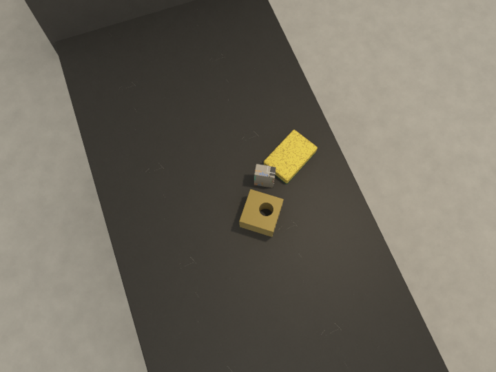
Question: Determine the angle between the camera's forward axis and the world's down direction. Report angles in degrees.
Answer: ~20°

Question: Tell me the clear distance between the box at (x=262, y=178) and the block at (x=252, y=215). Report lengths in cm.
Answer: ~2.8 centimetres

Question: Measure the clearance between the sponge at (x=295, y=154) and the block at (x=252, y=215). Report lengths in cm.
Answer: ~5.3 centimetres

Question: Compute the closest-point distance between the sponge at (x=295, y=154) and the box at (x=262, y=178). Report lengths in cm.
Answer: ~0.5 centimetres

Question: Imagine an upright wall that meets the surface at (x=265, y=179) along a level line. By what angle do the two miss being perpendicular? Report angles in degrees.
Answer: ~89°

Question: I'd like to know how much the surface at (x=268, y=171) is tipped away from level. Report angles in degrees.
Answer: ~0°

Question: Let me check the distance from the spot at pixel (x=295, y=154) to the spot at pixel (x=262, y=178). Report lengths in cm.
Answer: ~10.8 centimetres

